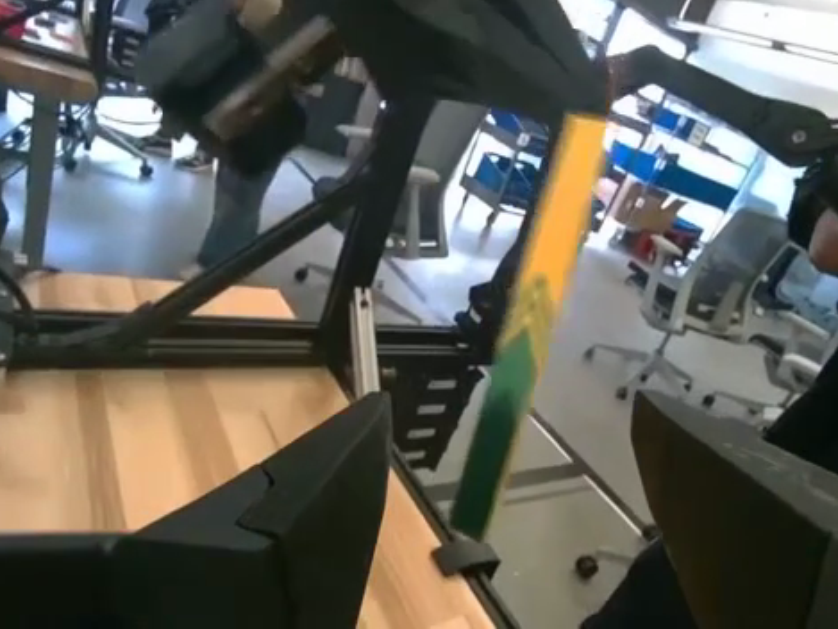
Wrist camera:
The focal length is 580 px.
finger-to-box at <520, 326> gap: 30 millimeters
